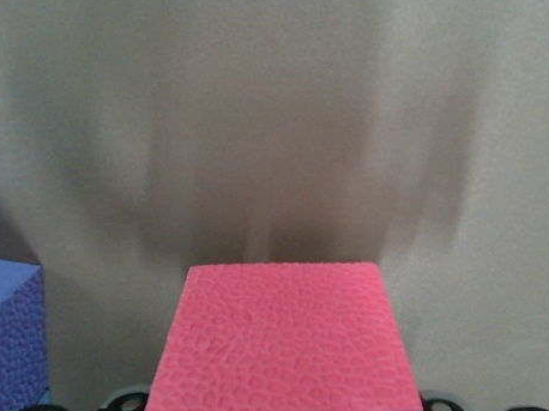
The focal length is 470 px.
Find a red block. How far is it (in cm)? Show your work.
Pixel: (285, 387)
Opposite edges: (156, 374), (411, 374)
Size in the image = 411 − 156 = 255 px
Actual size ≈ 6.2 cm
Distance = focal length × actual size / size in the image = 470 × 6.2 / 255 = 11.4 cm
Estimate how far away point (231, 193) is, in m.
0.157
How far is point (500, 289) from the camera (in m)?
0.172
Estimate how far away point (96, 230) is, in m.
0.162
